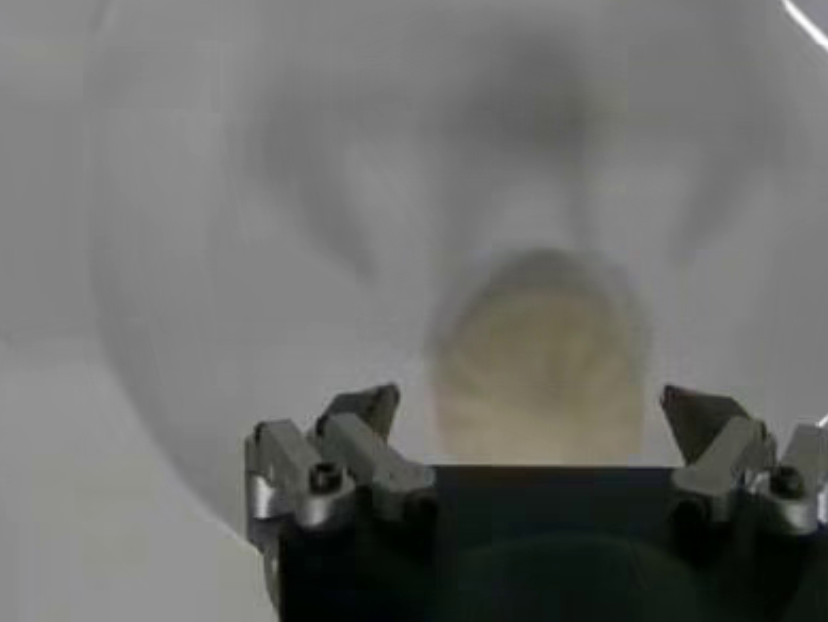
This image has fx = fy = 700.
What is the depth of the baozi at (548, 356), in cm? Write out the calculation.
Actual span ≈ 9.0 cm
Endpoints: (431, 356), (646, 356)
Apparent span = 646 - 431 = 215 px
Depth = focal length · actual span / apparent span = 700 · 9.0 / 215 = 29.3 cm
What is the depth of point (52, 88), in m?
0.26
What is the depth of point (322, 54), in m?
0.27
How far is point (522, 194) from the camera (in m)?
0.28
